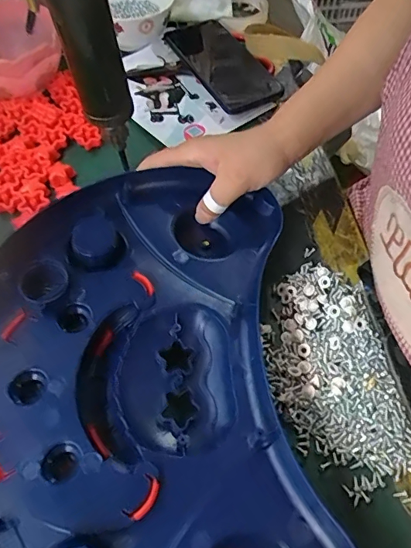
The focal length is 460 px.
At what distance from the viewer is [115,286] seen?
1.103ft

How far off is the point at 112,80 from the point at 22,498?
286 millimetres

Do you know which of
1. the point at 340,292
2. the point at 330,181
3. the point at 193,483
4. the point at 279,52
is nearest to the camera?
the point at 193,483

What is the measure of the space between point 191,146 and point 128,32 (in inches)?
8.82

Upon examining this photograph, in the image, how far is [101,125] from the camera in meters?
0.38

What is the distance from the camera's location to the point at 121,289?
336 mm

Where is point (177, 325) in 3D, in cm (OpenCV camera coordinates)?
(-1.9, 3.6, 33.4)

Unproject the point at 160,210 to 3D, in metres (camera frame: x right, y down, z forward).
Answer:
(-0.036, -0.053, 0.377)

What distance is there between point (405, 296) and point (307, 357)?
93 millimetres

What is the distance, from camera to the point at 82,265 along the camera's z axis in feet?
1.11

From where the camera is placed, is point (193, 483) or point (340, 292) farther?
point (340, 292)

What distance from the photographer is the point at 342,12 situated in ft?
4.32

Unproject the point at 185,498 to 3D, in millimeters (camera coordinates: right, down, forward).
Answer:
(-10, 124, 269)

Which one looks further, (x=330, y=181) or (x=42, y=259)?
(x=330, y=181)

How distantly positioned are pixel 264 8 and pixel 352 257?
41.3cm

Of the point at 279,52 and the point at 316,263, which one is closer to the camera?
the point at 316,263

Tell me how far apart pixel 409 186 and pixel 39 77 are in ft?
1.30

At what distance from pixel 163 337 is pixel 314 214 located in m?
0.19

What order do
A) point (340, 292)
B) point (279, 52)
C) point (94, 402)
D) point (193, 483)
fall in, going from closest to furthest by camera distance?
point (193, 483), point (94, 402), point (340, 292), point (279, 52)

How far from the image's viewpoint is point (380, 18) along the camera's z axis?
1.191ft

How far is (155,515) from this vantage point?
0.26 metres

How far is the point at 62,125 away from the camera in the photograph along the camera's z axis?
46.1 centimetres

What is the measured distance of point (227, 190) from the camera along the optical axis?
0.36m
